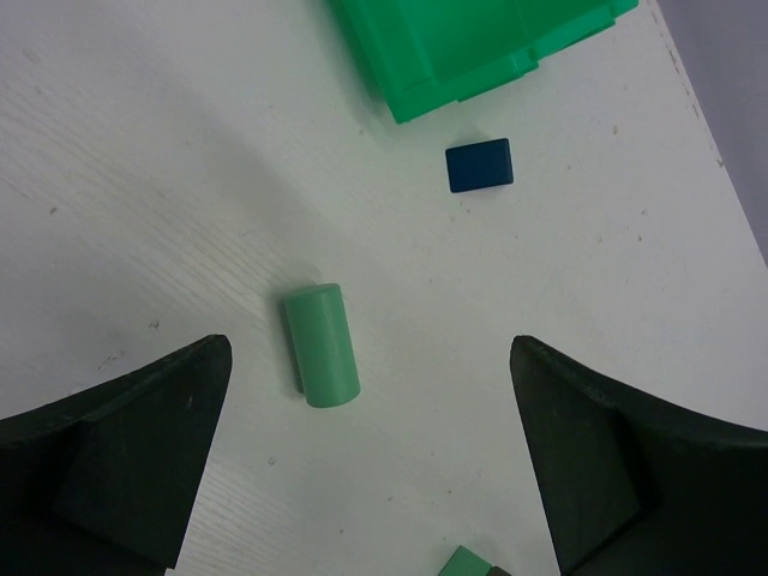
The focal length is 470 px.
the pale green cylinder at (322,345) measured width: 2.9 centimetres.
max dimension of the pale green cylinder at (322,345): 6.1 centimetres.
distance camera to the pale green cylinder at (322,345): 22.8 centimetres.
